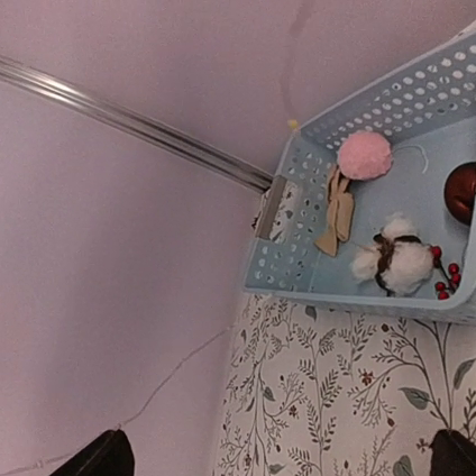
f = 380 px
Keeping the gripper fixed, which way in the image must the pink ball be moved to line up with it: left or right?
left
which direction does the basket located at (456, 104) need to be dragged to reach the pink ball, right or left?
left
